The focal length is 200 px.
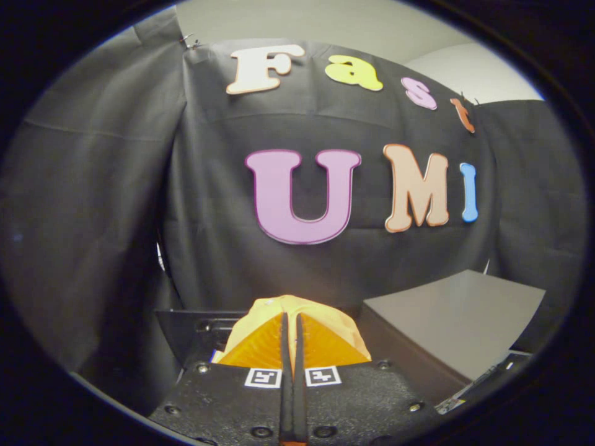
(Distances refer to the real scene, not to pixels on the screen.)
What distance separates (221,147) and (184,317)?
491mm

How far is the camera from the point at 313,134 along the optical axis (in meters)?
0.541

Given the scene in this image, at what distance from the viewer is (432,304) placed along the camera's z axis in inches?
10.34

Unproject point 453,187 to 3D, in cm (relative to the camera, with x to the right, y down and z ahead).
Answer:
(63.8, -17.6, 64.2)

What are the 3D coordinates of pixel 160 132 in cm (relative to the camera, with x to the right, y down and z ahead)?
(-34.2, -26.5, 37.5)

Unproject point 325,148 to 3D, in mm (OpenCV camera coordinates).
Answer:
(80, -249, 550)

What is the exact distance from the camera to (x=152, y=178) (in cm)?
38.5

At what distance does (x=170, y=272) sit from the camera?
1.626 ft

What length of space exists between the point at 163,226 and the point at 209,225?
135 mm

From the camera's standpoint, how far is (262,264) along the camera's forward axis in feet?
1.856

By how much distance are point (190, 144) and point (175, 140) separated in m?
0.051

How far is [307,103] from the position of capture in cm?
52.6

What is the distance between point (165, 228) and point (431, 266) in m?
0.925

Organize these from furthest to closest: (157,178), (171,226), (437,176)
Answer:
(437,176) → (171,226) → (157,178)

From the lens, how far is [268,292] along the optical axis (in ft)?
1.890

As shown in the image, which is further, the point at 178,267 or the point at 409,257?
the point at 409,257

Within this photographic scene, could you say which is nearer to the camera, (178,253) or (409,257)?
(178,253)

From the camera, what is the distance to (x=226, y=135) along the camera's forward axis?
1.666ft

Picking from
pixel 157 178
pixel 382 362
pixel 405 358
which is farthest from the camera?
pixel 157 178

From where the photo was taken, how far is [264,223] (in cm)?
55.4

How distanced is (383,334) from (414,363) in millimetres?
90

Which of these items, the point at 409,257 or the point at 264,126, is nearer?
the point at 264,126

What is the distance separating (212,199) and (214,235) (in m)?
0.114
